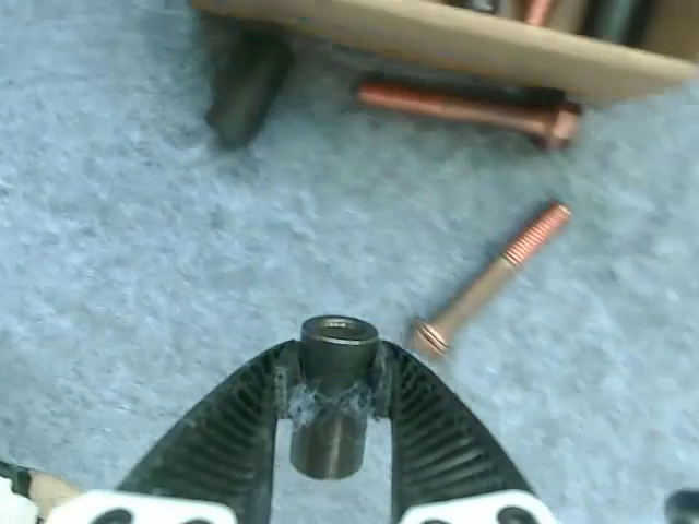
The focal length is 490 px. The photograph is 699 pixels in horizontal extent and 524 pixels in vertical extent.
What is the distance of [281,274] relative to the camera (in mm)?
194

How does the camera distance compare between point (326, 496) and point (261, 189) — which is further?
point (326, 496)

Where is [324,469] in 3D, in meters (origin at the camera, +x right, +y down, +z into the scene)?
(-0.009, 0.049, 0.116)

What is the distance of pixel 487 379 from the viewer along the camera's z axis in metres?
0.195

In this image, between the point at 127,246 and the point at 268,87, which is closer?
the point at 268,87

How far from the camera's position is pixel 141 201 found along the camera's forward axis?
19.3 centimetres

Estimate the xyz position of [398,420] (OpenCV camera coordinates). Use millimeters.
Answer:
(7, 32, 99)

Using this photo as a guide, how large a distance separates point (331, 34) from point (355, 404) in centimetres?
12.0

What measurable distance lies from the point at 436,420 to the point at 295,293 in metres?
0.108

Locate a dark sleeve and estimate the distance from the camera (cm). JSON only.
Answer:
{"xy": [336, 336], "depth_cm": 11.3}

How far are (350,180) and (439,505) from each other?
130 mm

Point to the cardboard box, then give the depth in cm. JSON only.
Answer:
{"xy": [438, 37], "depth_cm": 13.4}

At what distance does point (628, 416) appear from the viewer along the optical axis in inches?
7.58

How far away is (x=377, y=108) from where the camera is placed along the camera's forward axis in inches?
7.06

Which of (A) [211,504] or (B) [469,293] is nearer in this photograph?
(A) [211,504]

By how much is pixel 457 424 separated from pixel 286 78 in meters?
0.138

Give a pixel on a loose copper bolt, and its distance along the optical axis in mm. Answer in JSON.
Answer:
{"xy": [490, 278], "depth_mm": 179}

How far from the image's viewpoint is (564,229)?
0.181m

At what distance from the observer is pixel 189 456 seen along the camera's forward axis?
84 mm

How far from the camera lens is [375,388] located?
11.4 centimetres
